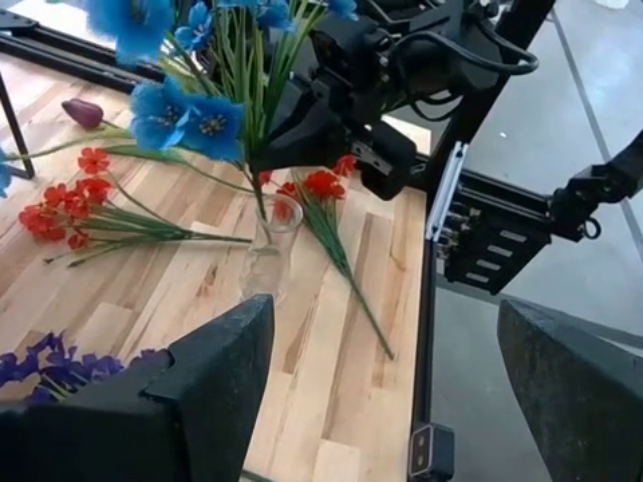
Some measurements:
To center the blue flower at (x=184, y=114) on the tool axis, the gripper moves 11.0cm to the left and 4.1cm up.
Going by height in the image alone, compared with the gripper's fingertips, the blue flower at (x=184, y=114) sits higher.
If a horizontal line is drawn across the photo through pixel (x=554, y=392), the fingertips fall above it.
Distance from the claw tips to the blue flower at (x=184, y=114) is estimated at 20.2cm.
